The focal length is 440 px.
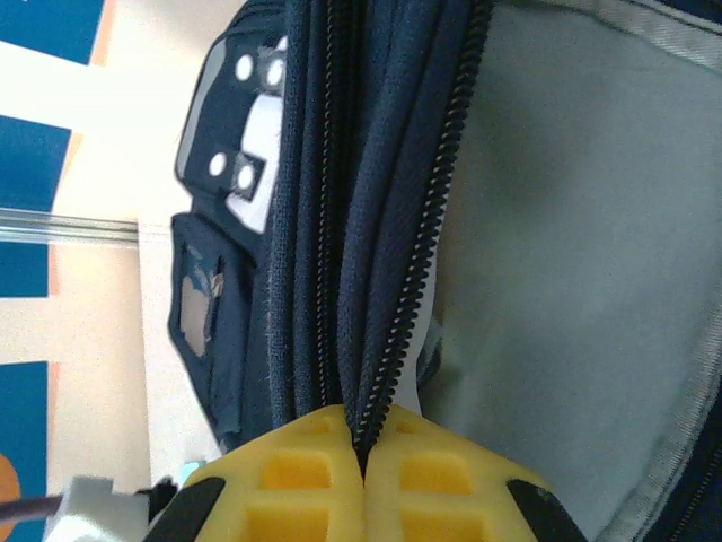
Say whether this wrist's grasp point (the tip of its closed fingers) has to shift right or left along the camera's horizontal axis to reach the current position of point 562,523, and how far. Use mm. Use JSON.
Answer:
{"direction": "right", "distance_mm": 24}

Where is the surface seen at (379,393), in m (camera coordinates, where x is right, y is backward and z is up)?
(0.004, -0.076, -0.021)

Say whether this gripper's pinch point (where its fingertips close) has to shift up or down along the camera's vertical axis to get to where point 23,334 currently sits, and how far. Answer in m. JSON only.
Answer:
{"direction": "down", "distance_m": 0.071}

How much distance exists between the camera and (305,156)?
0.313ft

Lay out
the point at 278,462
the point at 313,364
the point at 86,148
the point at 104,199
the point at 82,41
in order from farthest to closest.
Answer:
the point at 104,199, the point at 86,148, the point at 82,41, the point at 313,364, the point at 278,462

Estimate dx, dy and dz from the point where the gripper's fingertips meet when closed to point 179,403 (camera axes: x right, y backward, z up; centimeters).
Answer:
(-23.9, -49.5, -14.6)

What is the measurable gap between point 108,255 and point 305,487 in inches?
34.71

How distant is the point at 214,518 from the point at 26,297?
33.53 inches

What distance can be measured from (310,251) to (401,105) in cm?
3.5

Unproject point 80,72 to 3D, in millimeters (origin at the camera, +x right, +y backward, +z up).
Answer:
(-319, -504, 226)

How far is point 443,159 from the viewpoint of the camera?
76 millimetres

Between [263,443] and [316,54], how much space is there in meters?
0.079

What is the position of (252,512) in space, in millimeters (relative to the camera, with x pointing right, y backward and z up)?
(-14, -57, -32)

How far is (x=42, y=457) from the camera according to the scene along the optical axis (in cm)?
66.6

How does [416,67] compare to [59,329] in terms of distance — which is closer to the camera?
[416,67]

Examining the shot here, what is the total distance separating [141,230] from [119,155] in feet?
0.517

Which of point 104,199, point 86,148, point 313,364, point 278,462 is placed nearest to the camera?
point 278,462

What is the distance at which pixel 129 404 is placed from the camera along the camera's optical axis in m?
0.761

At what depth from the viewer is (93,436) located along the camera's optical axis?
0.713 meters

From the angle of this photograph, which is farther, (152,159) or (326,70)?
(152,159)

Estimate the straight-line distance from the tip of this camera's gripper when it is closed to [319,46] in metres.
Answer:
0.083

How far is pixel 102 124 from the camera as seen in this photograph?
0.590 metres

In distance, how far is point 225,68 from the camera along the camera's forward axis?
30.5cm

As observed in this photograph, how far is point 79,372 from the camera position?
2.402 ft

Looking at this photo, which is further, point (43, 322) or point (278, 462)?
point (43, 322)

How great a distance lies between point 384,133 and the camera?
0.076 metres
